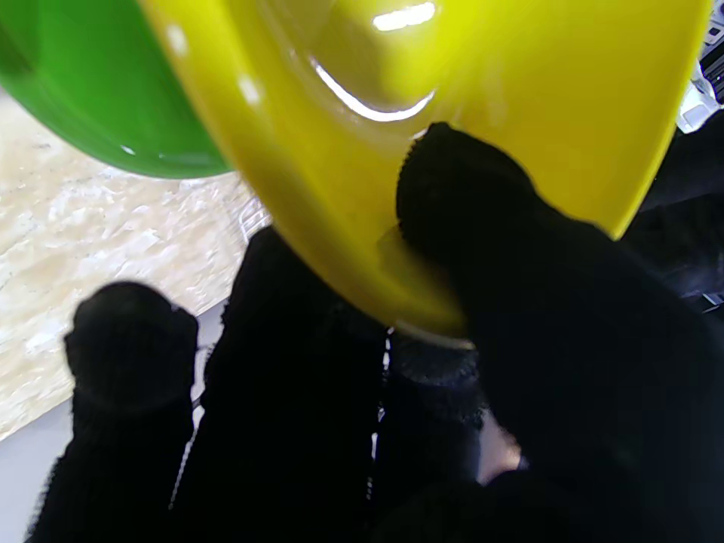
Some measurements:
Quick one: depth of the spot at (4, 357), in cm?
25.2cm
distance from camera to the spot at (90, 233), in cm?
22.6cm
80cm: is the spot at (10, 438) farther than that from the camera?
no
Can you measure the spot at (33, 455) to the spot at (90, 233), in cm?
30.0cm
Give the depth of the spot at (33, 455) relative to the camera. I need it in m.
0.370m
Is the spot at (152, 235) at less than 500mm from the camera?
yes
